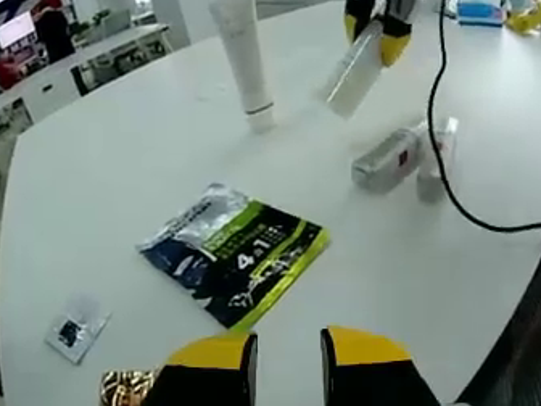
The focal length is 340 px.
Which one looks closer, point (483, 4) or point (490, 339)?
point (490, 339)

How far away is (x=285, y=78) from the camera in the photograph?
610 millimetres

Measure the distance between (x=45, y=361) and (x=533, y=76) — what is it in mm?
793

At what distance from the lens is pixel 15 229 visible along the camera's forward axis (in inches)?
16.49

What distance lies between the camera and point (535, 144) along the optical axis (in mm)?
309

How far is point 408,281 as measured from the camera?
0.771 feet

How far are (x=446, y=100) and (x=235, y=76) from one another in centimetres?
29.9

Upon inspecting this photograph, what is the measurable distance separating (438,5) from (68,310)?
122.5 centimetres

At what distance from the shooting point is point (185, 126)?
0.534 m

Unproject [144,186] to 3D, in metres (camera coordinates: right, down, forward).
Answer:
(-0.164, -0.020, 0.420)

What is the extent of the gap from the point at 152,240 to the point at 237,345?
0.257 m

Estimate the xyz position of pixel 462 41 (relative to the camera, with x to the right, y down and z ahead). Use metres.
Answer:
(0.446, -0.368, 0.631)

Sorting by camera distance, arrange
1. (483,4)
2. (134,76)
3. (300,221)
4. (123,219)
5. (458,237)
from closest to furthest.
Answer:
(458,237)
(300,221)
(123,219)
(483,4)
(134,76)

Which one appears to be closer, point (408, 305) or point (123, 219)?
point (408, 305)

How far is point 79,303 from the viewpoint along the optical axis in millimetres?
285

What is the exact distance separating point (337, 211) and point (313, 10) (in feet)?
3.901

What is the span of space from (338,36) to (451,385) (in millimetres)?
833

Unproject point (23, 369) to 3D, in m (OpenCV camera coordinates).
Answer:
(-0.234, 0.162, 0.230)

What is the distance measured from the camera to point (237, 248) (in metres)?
0.296

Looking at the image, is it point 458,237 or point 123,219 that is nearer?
point 458,237

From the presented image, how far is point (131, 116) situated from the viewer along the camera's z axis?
646mm

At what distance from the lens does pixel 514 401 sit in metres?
0.142

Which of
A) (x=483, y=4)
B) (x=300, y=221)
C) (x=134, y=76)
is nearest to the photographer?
(x=300, y=221)
